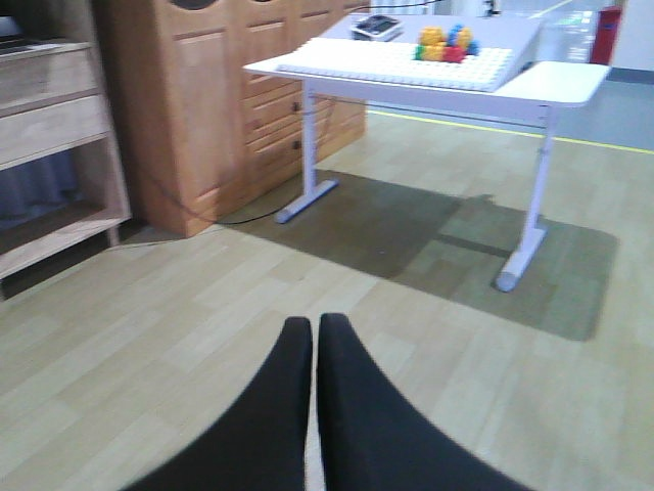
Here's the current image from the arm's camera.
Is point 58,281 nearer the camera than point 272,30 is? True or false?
true

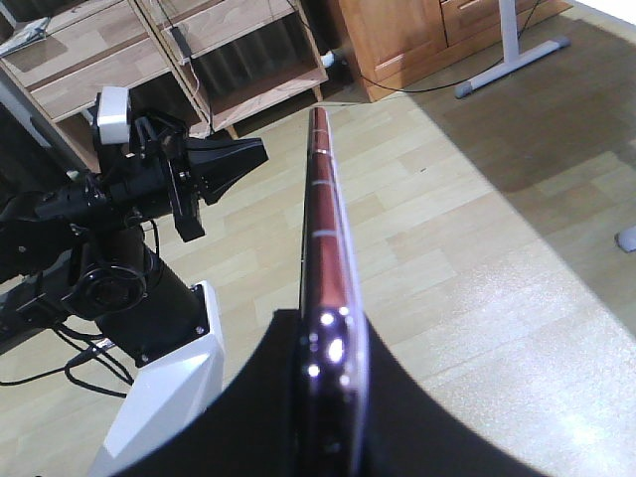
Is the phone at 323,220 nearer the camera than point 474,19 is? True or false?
true

